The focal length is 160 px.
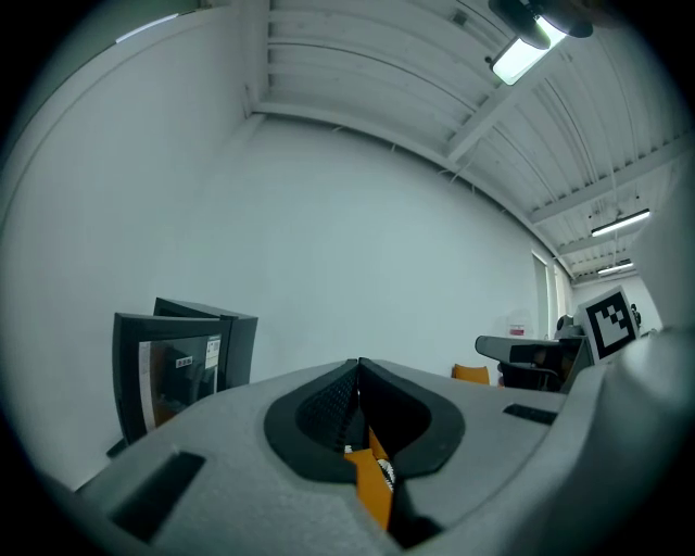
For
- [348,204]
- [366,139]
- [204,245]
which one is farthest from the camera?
[366,139]

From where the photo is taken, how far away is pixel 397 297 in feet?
3.570

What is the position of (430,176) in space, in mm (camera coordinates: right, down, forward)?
(807, -1043, 1422)

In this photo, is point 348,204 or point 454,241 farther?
point 454,241

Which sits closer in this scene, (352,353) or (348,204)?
(352,353)

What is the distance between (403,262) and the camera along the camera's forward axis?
1147 mm

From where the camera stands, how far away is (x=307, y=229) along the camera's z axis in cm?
100.4

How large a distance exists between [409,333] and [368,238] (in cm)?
72.0

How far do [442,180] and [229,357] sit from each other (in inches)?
86.16

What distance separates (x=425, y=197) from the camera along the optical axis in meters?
1.334

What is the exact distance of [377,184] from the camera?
121.5 centimetres

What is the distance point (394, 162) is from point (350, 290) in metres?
1.276

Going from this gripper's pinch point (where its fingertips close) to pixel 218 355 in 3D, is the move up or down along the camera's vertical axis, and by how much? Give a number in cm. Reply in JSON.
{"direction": "down", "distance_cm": 20.9}

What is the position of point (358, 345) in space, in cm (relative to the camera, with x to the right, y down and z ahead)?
(4.6, 41.4, 96.4)

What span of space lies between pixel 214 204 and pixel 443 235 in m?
1.779

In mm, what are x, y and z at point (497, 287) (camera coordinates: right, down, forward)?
(1572, 93, 1418)

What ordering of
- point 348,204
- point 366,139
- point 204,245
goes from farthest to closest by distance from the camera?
point 366,139
point 348,204
point 204,245

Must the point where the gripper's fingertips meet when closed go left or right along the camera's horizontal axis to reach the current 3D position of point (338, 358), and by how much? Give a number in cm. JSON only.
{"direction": "left", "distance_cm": 8.6}

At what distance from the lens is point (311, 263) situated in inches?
38.41

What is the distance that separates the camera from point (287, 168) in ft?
3.391

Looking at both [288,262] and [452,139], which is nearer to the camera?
[288,262]

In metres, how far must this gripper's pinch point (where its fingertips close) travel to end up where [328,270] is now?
0.905

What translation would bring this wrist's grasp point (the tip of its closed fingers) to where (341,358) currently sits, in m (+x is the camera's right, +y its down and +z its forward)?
(-0.067, 0.428, 0.812)

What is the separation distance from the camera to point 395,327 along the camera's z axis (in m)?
1.046

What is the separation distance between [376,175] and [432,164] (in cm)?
82.6

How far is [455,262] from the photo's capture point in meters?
1.290

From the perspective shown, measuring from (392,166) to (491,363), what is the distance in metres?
2.121
